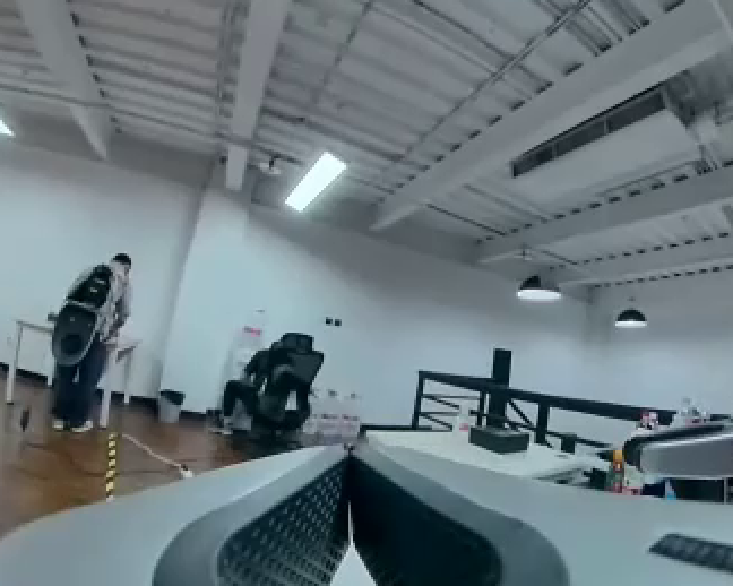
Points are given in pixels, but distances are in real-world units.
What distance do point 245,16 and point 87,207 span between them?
9.864ft

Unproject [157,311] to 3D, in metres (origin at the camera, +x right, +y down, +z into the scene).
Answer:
(-2.392, 0.237, 3.556)

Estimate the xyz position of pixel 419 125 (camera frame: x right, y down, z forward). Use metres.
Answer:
(0.463, -1.434, 2.709)

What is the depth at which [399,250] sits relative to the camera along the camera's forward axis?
4778 mm

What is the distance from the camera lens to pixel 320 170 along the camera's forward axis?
2542mm

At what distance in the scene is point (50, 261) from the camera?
3036 millimetres

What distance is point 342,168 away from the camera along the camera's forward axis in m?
2.431

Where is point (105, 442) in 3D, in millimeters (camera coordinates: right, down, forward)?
(-2035, 1214, 2201)

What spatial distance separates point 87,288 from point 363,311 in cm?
316.0

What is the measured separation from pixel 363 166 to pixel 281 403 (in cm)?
252.8

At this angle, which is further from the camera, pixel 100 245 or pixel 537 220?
pixel 537 220

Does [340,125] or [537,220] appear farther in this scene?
[537,220]

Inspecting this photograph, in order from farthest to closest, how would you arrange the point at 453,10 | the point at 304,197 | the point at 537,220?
the point at 537,220
the point at 304,197
the point at 453,10

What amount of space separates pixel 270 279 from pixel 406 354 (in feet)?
6.939

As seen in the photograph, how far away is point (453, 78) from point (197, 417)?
13.392 feet

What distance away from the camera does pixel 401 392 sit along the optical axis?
4696 mm

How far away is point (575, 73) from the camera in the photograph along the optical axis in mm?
1761

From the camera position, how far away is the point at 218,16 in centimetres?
173.8

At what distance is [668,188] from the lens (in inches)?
105.17

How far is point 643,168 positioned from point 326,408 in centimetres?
401.4

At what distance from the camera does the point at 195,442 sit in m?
2.821

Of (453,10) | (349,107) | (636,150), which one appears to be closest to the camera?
(453,10)

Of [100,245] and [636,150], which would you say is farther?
[100,245]
